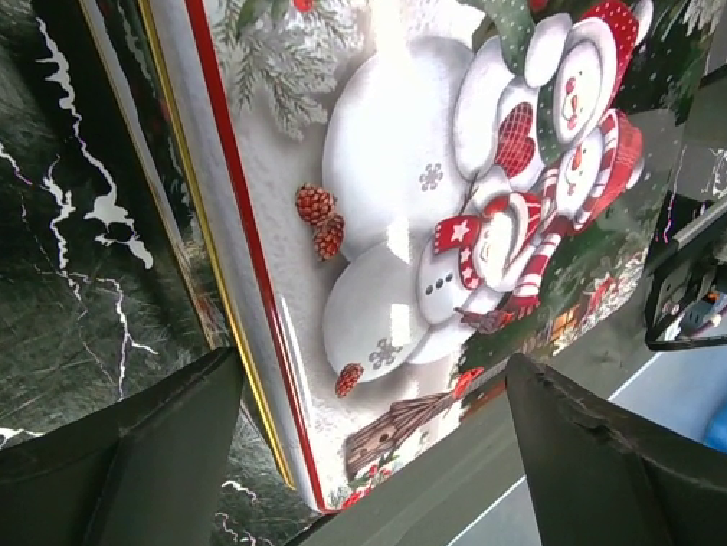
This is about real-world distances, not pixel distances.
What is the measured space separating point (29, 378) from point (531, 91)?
0.519ft

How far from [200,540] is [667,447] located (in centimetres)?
9.0

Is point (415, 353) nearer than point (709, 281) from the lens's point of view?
Yes

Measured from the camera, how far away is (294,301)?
4.79 inches

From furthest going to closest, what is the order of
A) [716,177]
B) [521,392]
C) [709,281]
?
[709,281]
[716,177]
[521,392]

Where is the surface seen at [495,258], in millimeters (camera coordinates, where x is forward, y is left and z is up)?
(157, -37, 4)

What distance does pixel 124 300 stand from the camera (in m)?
0.17

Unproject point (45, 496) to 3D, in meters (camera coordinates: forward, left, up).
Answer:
(0.061, 0.035, -0.024)

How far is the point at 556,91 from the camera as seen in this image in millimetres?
138

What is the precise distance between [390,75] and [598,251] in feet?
0.39

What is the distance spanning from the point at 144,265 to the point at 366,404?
0.08 meters

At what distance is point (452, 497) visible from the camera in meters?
0.36

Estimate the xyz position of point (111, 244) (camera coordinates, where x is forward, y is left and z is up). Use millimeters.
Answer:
(161, 71, 8)

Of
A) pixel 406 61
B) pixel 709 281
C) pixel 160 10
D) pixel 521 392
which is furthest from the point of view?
pixel 709 281

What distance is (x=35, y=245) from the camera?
0.490ft

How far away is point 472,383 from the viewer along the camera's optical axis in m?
0.19

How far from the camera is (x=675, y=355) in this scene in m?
0.52

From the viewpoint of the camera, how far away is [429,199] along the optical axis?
130mm

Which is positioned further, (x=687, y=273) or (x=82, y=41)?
(x=687, y=273)

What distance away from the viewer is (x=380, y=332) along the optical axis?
143mm

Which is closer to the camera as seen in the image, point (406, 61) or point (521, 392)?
point (406, 61)

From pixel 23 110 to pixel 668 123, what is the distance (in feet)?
0.61

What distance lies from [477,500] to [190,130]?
1.176 ft
